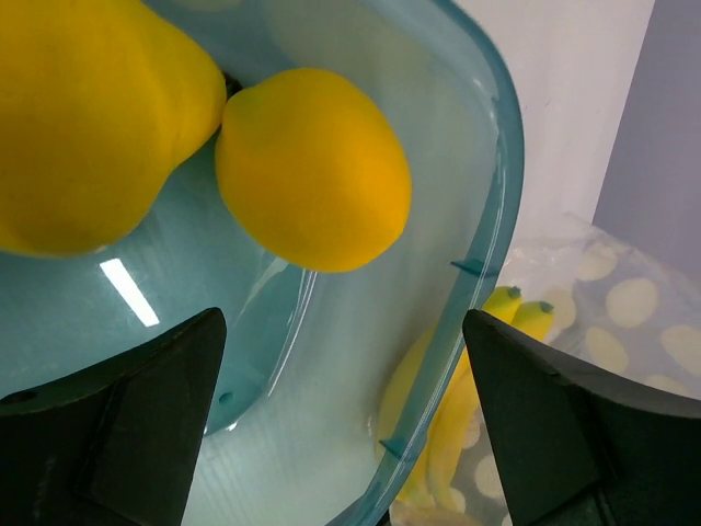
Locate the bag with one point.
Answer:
[635,308]

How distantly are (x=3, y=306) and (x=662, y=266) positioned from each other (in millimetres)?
582

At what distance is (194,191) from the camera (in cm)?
17.3

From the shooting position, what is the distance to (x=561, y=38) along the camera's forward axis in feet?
0.939

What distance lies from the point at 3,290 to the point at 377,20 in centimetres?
18.5

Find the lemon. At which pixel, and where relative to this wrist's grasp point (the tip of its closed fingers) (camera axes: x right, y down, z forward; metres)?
(312, 169), offset (-0.011, -0.050, -0.013)

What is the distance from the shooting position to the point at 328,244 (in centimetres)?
15.4

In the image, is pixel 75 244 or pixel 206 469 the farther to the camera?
pixel 206 469

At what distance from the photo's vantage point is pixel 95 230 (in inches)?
3.97

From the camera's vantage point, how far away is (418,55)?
0.216 meters

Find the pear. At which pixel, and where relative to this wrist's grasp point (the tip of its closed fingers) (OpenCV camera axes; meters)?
(77, 122), offset (-0.052, -0.048, -0.066)

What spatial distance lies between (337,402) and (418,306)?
0.293ft

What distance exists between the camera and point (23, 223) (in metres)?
0.090

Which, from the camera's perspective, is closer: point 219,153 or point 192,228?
point 219,153

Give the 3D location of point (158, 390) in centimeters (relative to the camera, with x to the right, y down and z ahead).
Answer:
(-4.5, 2.8, 9.8)

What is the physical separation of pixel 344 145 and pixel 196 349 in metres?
0.077

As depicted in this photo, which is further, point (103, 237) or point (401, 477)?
point (401, 477)

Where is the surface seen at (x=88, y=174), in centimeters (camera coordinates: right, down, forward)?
(-5.6, -2.0, 9.0)

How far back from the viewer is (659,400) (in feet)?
0.242

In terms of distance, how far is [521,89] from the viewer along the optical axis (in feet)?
0.925
